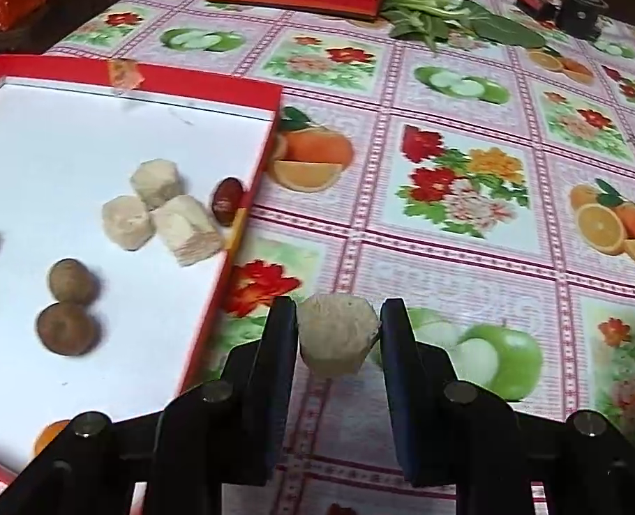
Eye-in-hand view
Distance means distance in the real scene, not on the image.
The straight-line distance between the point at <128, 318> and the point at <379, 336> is 11.2 centimeters.
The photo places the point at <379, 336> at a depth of 11.8 centimeters.
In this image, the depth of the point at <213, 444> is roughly 7.1 centimeters.
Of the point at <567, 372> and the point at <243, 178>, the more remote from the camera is the point at <243, 178>.
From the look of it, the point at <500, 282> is 20.2 centimeters from the camera.
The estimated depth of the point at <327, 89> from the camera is 29.2 centimeters.
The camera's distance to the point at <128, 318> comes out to 17.2 centimeters.
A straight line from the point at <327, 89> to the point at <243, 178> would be 11.1 centimeters long.
